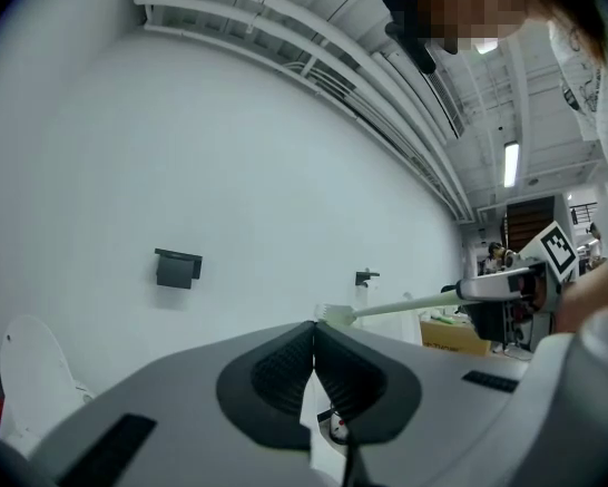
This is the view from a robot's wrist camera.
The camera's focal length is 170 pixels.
Measured in 3D, the distance from point (431, 239) to point (335, 235) is 6.6 feet.
Comparing point (360, 225) with point (291, 162), the object at greater depth is point (360, 225).
The z-distance from the camera to point (335, 235) is 3.6 feet.
Point (360, 225) lies at a distance from point (325, 114) of about 3.2 feet.
Measured in 3D, the distance from point (434, 194) to point (215, 288) is 11.8 feet.
The distance between the camera and point (325, 114) comes out to 3.9 feet.
From the viewpoint, point (434, 194) is farther than point (215, 288) by approximately 6.2 feet.
